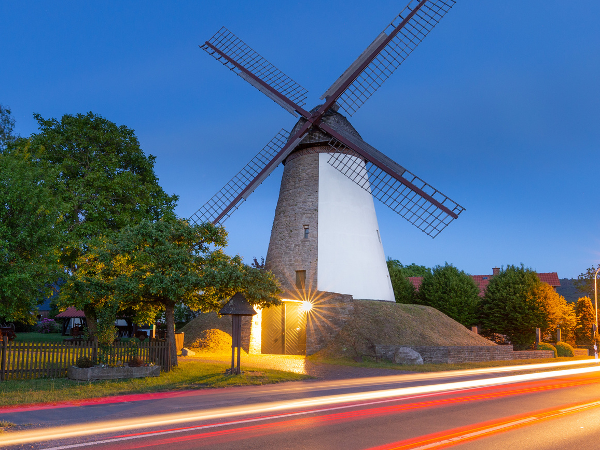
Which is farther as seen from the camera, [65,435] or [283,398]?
[283,398]

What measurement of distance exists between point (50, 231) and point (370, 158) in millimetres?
19641

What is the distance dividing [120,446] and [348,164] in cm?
2735

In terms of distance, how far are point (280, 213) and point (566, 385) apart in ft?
63.8

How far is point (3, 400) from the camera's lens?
11.8 metres

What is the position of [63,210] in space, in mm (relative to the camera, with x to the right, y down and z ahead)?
(-10685, -641, 23128)

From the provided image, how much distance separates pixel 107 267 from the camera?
19202mm

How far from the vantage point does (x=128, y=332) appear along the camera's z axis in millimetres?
45314

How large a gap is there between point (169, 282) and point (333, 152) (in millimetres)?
18085

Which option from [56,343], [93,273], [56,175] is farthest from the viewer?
[56,175]

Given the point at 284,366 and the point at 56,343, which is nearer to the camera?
the point at 56,343

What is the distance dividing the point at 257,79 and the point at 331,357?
743 inches

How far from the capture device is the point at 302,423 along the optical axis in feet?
34.0

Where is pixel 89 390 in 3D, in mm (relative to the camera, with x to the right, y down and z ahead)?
(-5692, 4492, 14050)

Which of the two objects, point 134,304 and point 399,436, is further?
point 134,304

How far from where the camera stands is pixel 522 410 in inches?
506

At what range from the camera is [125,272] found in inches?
757

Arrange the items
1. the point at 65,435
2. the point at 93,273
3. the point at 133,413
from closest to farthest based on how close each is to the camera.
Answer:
the point at 65,435 → the point at 133,413 → the point at 93,273

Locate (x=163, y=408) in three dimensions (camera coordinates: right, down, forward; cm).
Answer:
(-308, 414, 1184)

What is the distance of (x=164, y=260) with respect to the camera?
61.4 feet

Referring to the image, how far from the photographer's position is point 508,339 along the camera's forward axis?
44090 millimetres

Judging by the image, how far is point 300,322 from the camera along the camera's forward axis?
30.8m

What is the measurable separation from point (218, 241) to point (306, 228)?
12.6 m
